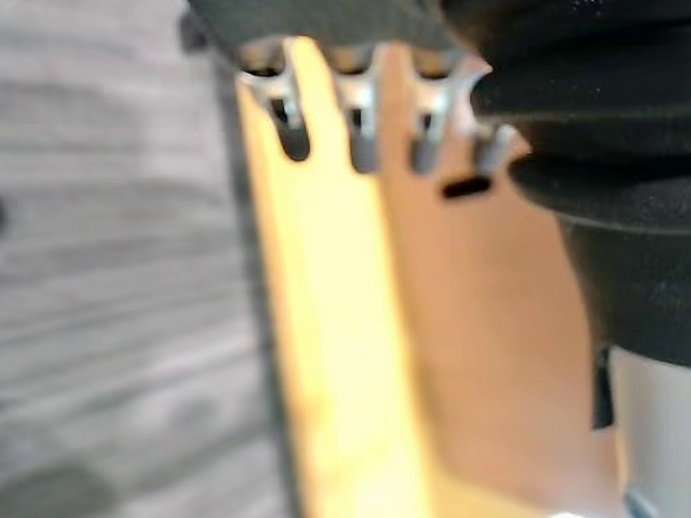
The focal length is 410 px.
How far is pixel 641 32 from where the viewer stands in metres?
0.044

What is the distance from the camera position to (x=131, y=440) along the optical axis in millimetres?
543

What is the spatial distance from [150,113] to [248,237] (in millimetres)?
213

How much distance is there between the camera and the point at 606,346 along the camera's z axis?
7.2cm

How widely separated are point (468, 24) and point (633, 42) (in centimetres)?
2.8

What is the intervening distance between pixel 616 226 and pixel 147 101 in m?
0.632

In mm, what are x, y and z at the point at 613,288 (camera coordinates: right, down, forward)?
(45, 5, 65)

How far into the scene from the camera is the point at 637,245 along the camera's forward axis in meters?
0.059

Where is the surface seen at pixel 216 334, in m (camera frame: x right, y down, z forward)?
(-0.187, 0.109, 0.615)

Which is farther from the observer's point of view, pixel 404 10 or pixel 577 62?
pixel 404 10

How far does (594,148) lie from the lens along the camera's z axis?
5.7 centimetres

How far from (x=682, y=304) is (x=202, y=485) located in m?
0.665

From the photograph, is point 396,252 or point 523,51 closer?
point 523,51

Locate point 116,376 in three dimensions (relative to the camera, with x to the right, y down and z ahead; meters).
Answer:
(-0.285, 0.146, 0.537)

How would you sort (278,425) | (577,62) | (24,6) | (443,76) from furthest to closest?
(278,425)
(24,6)
(443,76)
(577,62)

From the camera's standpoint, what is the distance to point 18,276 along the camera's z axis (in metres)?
0.483

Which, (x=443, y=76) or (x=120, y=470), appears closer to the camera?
(x=443, y=76)

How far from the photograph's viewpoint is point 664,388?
66mm

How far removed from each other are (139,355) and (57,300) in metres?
0.115

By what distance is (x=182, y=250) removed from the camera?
590 mm

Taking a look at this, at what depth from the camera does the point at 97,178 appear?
0.532m

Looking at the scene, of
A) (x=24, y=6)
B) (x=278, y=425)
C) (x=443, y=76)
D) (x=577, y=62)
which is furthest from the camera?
(x=278, y=425)

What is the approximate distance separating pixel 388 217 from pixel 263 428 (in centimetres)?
39.0
